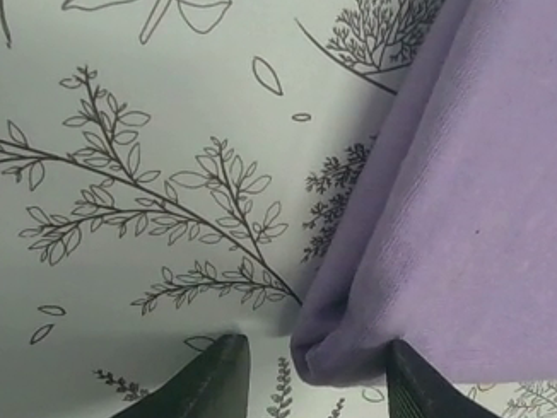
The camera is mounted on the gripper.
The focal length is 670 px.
Query: How far away does the point at [17, 226] sit from the point where this was shot in metres?
Result: Roughly 0.116 meters
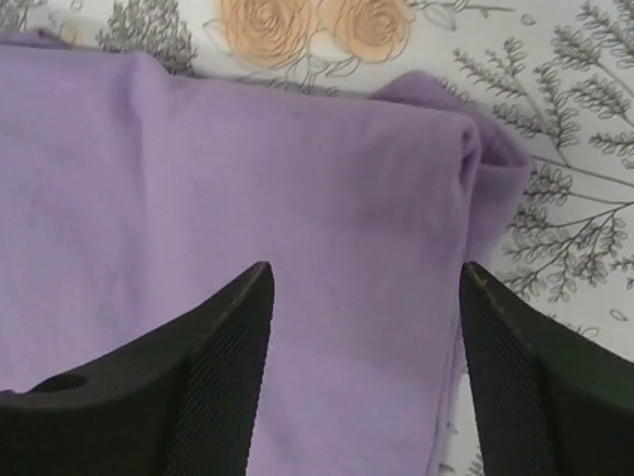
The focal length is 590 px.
Query: How far away does the point at [397, 63] sit from the point where this was shot in metres?
Result: Roughly 0.191 meters
